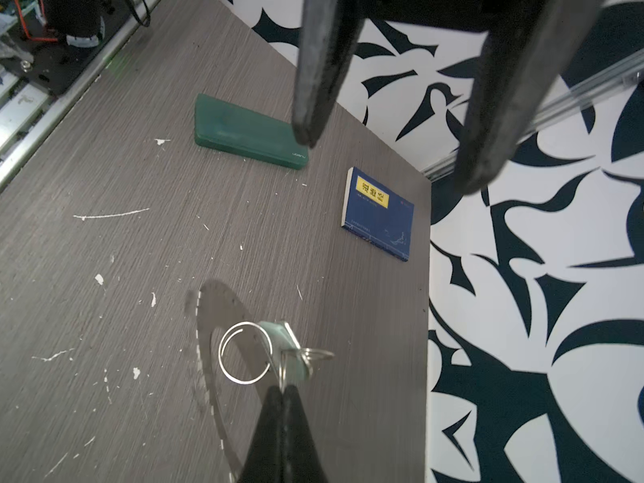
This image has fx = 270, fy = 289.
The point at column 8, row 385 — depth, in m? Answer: 0.205
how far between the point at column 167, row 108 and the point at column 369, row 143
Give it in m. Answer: 0.448
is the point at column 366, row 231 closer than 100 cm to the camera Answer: yes
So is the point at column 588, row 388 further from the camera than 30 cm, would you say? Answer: yes
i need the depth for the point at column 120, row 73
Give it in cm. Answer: 34.1
